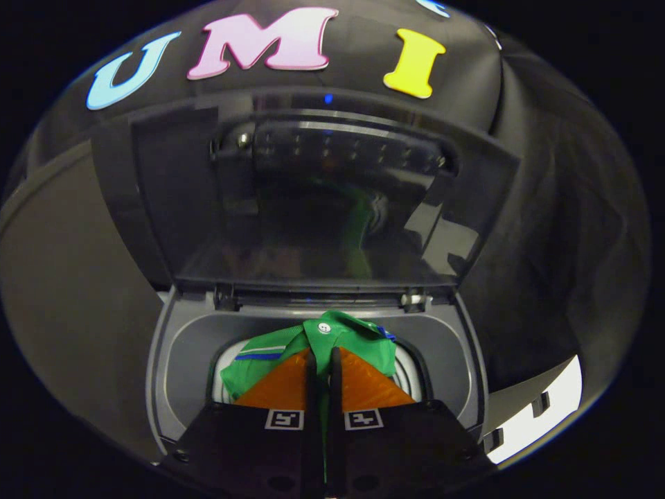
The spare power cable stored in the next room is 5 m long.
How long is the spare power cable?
The spare power cable is 5 m long.

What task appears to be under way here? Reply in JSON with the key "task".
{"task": "moving a green garment into or out of an open container"}

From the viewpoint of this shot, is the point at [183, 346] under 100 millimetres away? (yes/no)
no

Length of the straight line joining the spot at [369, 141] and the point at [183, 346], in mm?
308

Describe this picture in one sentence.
A gripper with orange fingers holds a green garment over an open grey container with a see-through lid, with colourful letters on the dark surface behind it.

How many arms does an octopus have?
An octopus has eight arms.

